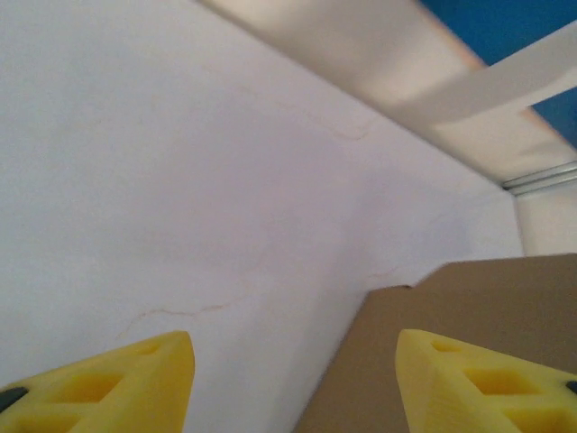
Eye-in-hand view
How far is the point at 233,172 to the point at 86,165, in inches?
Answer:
4.6
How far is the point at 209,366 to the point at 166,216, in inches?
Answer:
4.7
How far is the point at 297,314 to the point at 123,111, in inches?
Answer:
8.9
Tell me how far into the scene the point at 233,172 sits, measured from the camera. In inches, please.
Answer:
12.6
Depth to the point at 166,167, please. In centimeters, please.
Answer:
28.2
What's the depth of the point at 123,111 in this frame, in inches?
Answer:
10.7
